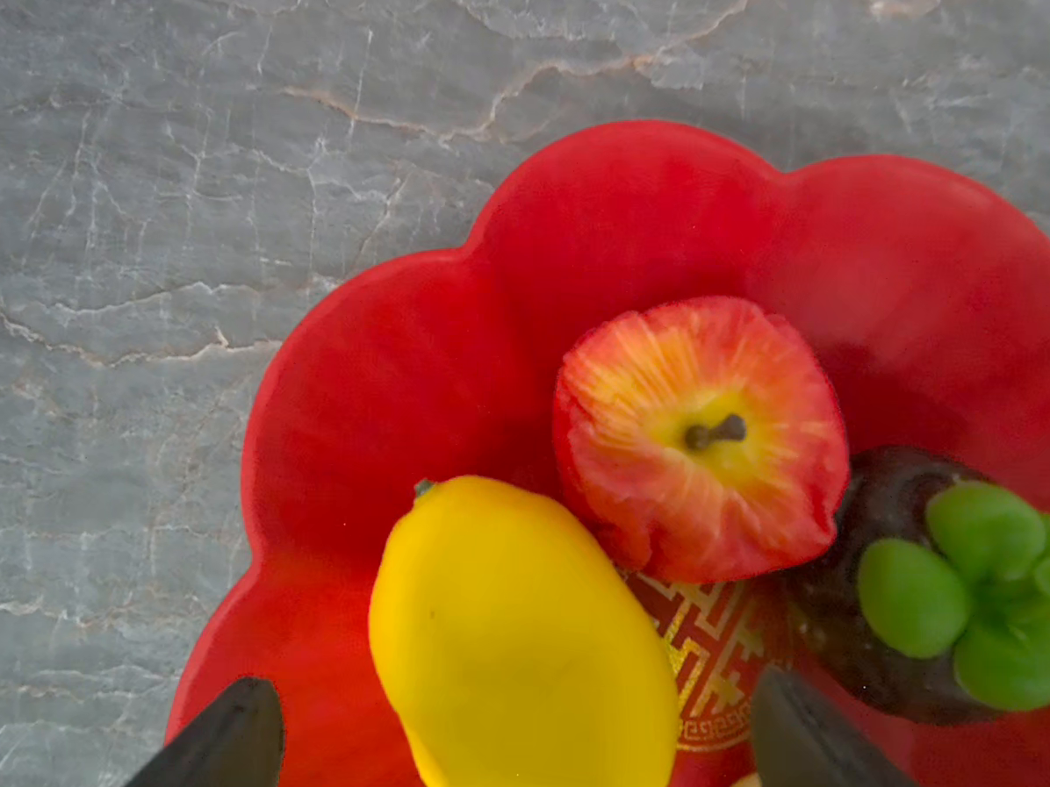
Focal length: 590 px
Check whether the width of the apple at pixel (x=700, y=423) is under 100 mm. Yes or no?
yes

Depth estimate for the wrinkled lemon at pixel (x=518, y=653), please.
roughly 123 mm

